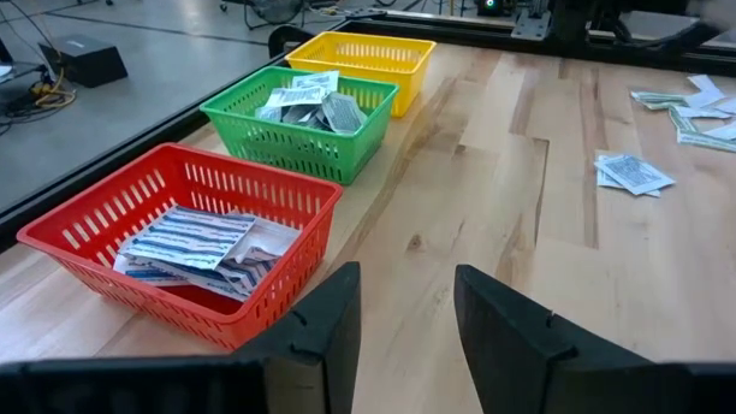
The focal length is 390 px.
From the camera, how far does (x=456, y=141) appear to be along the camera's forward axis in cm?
40.6

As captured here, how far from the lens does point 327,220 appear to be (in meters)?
0.25

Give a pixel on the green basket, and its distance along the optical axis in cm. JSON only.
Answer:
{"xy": [303, 118], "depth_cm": 33.1}

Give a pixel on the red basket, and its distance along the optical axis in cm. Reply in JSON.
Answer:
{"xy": [185, 237], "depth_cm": 24.9}

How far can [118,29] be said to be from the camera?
3.77 meters

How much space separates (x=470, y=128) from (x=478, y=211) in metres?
0.14

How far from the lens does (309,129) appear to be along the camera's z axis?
30.9cm

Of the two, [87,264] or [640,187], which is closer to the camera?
[87,264]

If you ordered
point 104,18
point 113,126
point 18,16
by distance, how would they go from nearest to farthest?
point 113,126, point 18,16, point 104,18

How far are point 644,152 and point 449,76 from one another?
0.873 feet

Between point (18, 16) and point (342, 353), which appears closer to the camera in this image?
point (342, 353)

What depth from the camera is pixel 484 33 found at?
25.79 inches

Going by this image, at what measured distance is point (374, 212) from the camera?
1.048 feet

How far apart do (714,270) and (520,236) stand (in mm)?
131

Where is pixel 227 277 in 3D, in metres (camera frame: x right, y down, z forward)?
(-0.082, 0.041, 0.229)

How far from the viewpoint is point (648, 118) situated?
44.1 cm

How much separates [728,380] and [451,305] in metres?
0.22

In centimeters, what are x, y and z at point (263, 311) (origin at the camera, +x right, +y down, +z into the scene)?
(-5.5, 5.6, 20.9)

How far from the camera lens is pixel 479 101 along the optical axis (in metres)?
0.48
